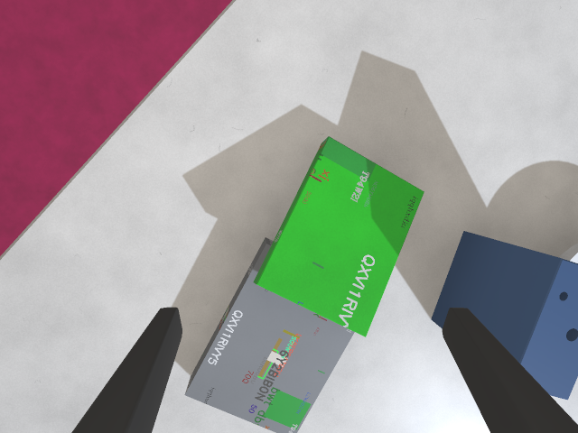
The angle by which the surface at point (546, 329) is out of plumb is 90°.
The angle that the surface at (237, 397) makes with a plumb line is 90°.
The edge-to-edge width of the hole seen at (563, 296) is 0.004 meters.
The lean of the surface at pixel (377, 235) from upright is 74°.
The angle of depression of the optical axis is 80°.
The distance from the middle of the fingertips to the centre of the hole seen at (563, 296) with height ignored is 0.115 meters.
